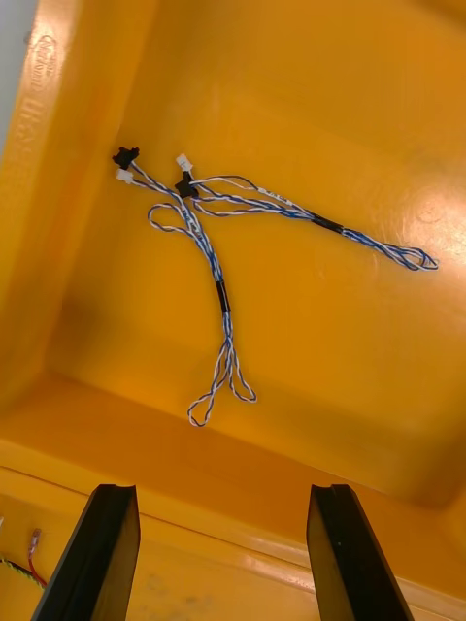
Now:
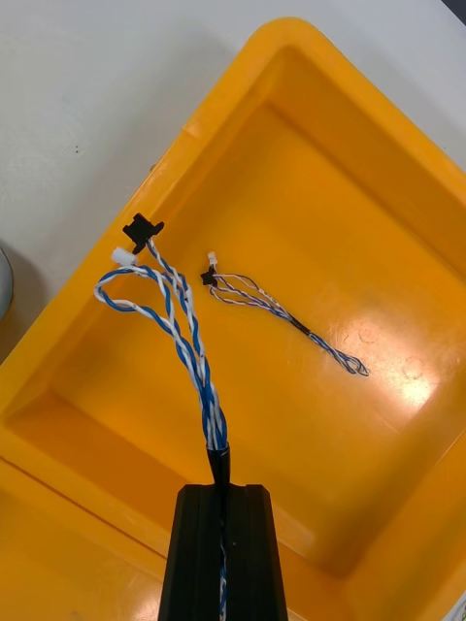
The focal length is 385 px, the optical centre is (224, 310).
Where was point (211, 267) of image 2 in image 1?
[185, 174]
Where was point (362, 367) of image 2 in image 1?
[427, 258]
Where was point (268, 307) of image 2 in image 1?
[277, 209]
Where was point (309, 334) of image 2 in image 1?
[342, 231]
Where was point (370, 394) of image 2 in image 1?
[444, 292]
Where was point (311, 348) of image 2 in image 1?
[349, 249]
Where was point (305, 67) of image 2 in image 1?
out of view
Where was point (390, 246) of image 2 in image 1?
[445, 66]
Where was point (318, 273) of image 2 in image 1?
[339, 140]
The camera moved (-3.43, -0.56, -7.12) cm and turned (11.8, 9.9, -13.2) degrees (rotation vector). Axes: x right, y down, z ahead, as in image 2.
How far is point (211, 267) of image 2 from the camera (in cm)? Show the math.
Same point in image 1: (185, 174)
Lens distortion: small
With the camera's turn undone = (185, 174) rotated by (-11.8, -9.9, 13.2) degrees = (143, 243)
Parallax in x = 143 - 211 = -68 px
Pixels from centre = 143 - 224 = -81 px
Depth = (focal length × move right - pixels from centre × move ahead) / parallax = (385 × (-3.43) - (-81) × (-7.12)) / (-68) = (-1320.55 - 576.72) / (-68) = -1897.27 / (-68) = 27.9 cm
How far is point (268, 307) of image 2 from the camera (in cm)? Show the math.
Same point in image 1: (277, 209)
Lens distortion: small
With the camera's turn undone = (277, 209) rotated by (-11.8, -9.9, 13.2) degrees = (222, 297)
Parallax in x = 222 - 268 = -46 px
Pixels from centre = 222 - 224 = -2 px
Depth = (focal length × move right - pixels from centre × move ahead) / parallax = (385 × (-3.43) - (-2) × (-7.12)) / (-46) = (-1320.55 - 14.24) / (-46) = -1334.79 / (-46) = 29.0 cm
